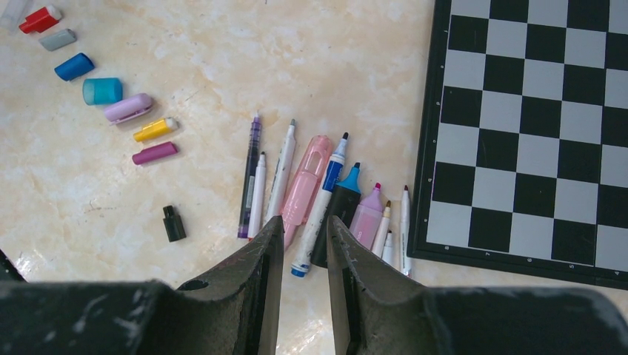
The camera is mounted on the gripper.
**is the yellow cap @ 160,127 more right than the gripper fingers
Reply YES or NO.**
NO

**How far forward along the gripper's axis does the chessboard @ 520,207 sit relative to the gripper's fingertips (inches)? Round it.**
3

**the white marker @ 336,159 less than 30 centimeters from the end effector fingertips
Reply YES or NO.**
YES

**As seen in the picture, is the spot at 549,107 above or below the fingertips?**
above

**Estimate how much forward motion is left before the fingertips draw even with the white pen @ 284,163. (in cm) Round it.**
12

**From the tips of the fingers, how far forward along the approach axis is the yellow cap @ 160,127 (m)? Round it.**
0.15

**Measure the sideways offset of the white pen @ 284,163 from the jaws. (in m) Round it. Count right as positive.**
-0.02

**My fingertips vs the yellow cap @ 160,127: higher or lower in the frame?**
lower

